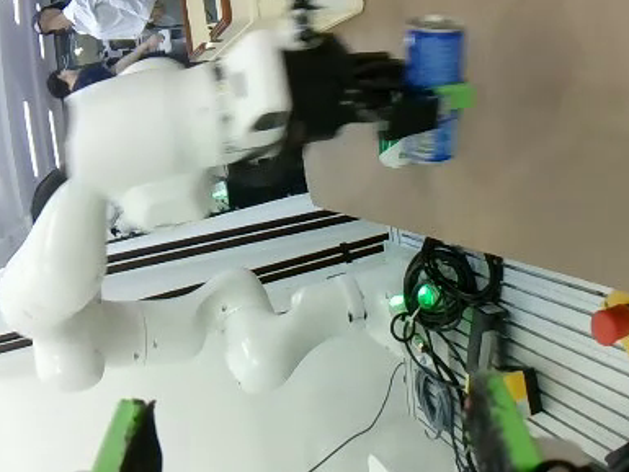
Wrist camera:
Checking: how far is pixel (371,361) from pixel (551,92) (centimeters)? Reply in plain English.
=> About 167 cm.
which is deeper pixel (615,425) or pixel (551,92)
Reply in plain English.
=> That's pixel (615,425).
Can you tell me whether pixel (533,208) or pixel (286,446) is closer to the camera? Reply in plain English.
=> pixel (533,208)
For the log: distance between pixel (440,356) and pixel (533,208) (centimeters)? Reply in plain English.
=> The distance is about 54 cm.
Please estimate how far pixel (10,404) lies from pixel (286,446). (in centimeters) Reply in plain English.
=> Around 97 cm.
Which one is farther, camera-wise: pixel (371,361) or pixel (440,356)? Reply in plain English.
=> Pixel (371,361) is the farther one.
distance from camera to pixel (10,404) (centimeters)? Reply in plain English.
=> Somewhere near 163 cm.
